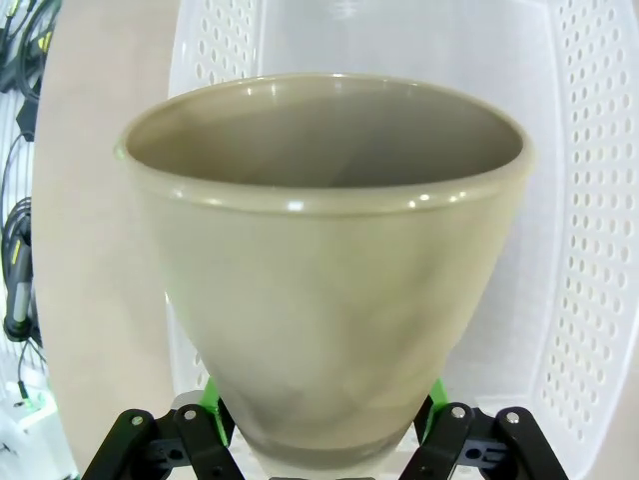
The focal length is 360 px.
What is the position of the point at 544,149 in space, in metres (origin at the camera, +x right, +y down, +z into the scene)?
(0.131, -0.060, 0.178)

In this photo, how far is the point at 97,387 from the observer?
254 millimetres

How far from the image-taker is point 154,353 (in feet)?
0.776

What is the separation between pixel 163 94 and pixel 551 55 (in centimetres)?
25.2

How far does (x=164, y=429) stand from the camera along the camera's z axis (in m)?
0.089

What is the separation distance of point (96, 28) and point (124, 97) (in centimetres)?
8.3

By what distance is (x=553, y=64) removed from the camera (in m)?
0.168

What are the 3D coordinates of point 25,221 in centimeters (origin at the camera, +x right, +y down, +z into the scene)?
(-40.1, -4.2, 37.1)

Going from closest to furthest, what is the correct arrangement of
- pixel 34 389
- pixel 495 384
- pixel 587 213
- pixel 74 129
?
1. pixel 587 213
2. pixel 495 384
3. pixel 74 129
4. pixel 34 389

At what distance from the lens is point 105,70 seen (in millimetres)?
214

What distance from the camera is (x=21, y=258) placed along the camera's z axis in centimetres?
37.3

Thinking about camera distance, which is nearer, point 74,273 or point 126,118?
point 126,118

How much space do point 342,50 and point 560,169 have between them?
0.147 meters

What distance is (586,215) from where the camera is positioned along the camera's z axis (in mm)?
171

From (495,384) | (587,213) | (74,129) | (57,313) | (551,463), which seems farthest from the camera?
(57,313)

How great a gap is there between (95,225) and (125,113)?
84 millimetres

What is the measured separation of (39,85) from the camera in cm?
35.4

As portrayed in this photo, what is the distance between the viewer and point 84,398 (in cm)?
26.0

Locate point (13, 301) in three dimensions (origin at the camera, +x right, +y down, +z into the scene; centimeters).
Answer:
(-45.4, 7.2, 39.0)

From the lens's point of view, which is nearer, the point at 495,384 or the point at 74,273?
the point at 495,384

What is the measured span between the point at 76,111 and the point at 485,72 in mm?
292

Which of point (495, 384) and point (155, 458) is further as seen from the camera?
point (495, 384)

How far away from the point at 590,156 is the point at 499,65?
7.6cm
